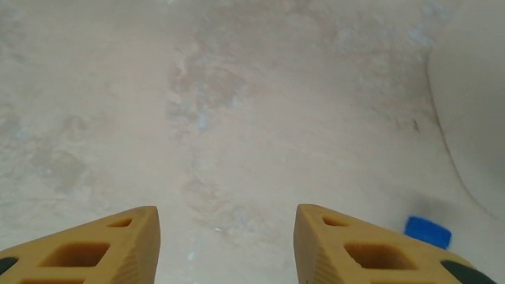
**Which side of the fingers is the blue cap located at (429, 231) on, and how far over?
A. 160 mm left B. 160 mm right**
B. 160 mm right

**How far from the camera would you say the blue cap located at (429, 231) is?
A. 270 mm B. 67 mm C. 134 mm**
A. 270 mm

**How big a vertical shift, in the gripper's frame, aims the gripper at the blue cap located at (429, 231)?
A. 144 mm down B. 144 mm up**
A. 144 mm down

